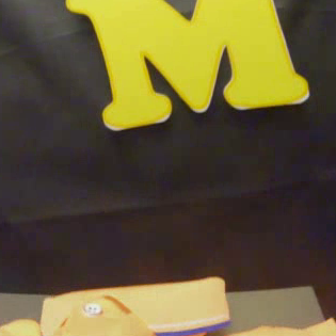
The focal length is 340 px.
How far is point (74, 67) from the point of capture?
1.761 feet

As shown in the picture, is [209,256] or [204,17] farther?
[209,256]

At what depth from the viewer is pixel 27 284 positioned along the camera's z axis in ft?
2.08

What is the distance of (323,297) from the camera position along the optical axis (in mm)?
678

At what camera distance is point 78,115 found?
0.56 meters

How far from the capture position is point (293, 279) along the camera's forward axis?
2.166ft

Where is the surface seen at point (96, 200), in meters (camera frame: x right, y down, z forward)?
(-0.126, 0.064, 0.597)

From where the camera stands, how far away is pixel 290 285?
0.66 meters

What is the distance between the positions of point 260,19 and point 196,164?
319 millimetres

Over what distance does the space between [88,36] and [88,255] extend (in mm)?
457

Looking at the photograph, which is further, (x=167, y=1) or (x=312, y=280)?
(x=312, y=280)

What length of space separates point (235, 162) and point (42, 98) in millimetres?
348

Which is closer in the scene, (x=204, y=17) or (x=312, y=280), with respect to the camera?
(x=204, y=17)

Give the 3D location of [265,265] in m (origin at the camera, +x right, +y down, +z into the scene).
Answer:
(0.201, 0.211, 0.646)

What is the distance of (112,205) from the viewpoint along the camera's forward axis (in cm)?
60.0

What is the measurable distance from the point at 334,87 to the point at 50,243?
636mm

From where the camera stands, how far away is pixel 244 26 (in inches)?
20.66

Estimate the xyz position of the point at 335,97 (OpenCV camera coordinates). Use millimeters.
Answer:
(312, -159, 565)

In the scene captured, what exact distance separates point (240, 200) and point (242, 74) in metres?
0.25

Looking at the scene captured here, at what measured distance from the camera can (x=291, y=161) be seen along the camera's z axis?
1.947 feet

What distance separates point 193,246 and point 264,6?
20.35 inches
